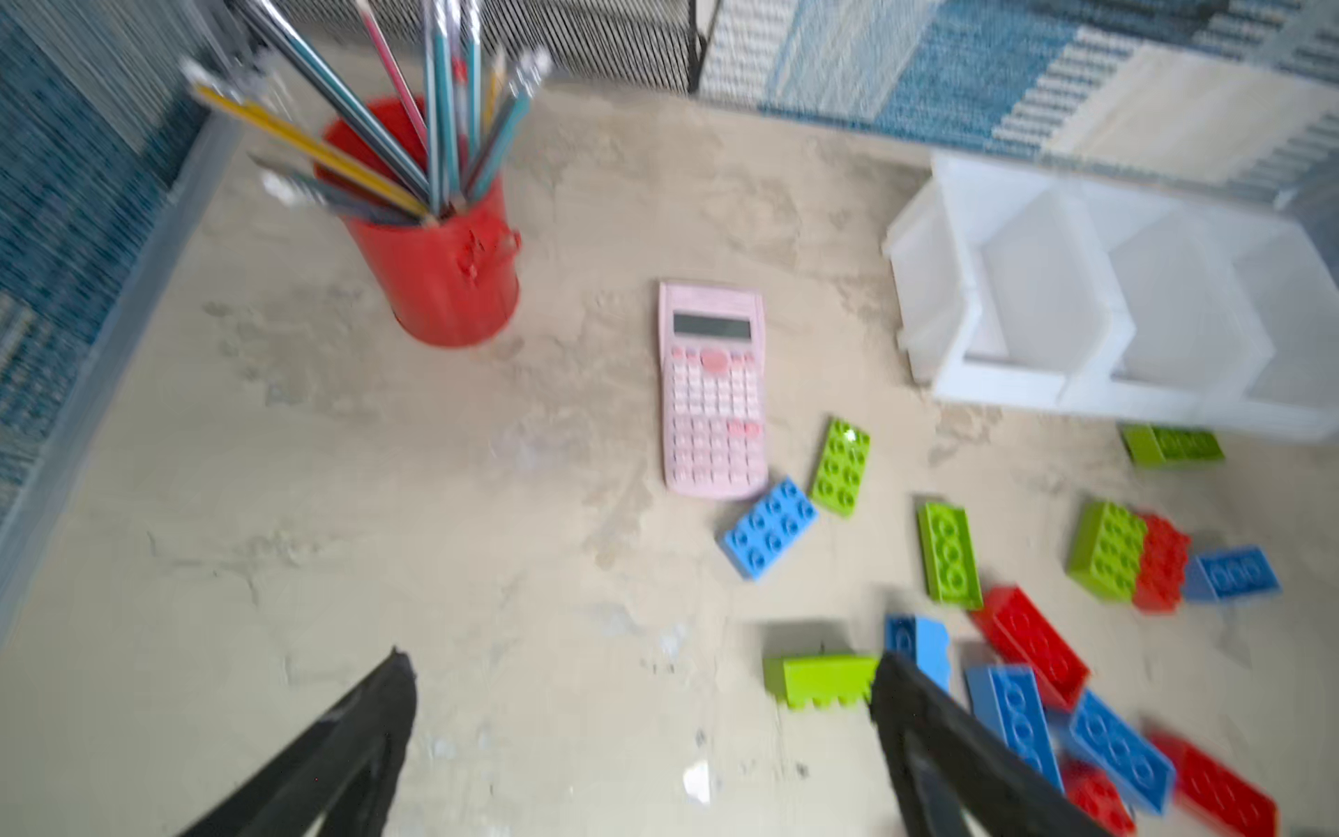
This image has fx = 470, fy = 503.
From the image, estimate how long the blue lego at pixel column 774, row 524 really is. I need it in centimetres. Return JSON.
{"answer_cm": 6.6}
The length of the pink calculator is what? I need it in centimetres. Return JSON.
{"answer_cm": 15.3}
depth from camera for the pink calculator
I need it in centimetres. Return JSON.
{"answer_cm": 36.0}
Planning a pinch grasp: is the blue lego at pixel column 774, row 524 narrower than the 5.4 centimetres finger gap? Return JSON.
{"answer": true}
